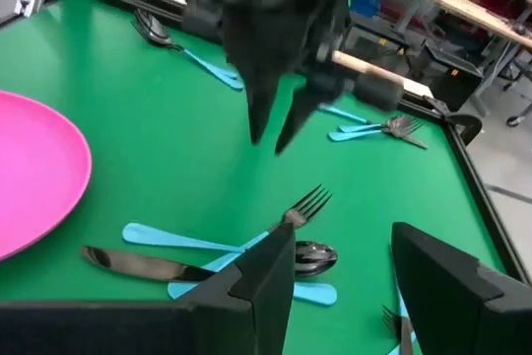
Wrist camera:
required lateral move for the pink plate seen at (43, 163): Left
forward reach from the fingertips to the blue handle seen at (142, 235): 0.156 metres
the fork seen at (398, 323) lateral offset from the fingertips: Right by 0.079 metres
tool-frame move to the dark blade seen at (133, 264): Left by 0.162 metres, down by 0.108 metres, forward by 0.130 metres
jaw alignment to the blue handle seen at (142, 235): Left by 0.164 metres, down by 0.094 metres
the pink plate depth along approach from the gripper tips: 0.182 metres
